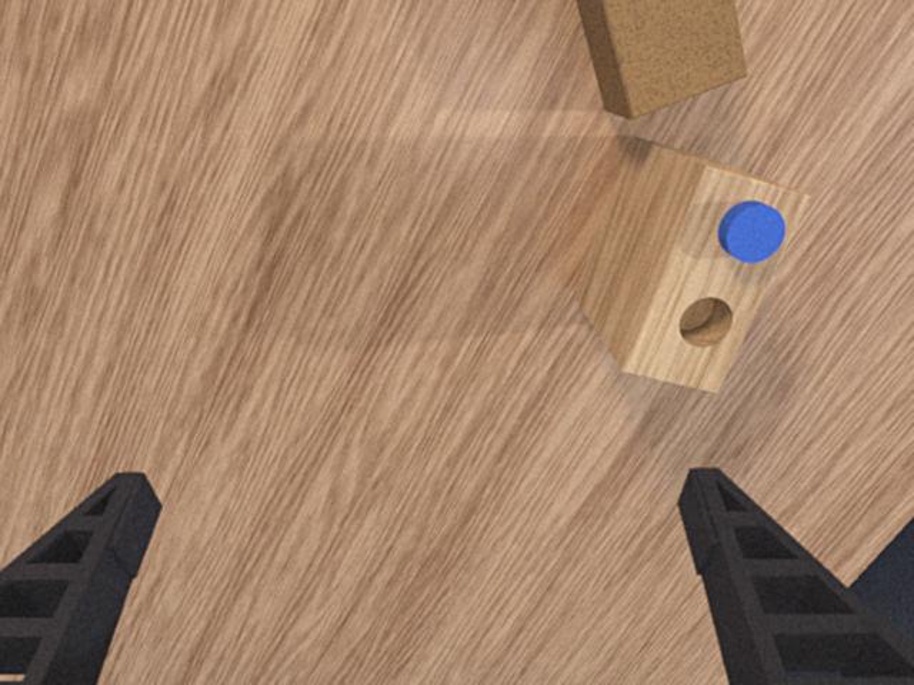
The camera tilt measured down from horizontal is 66°.
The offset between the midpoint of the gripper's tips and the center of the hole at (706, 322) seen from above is 91 millimetres.
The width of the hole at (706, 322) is 17 millimetres.
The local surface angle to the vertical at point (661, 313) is 90°.
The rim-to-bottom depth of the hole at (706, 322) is 15 millimetres.
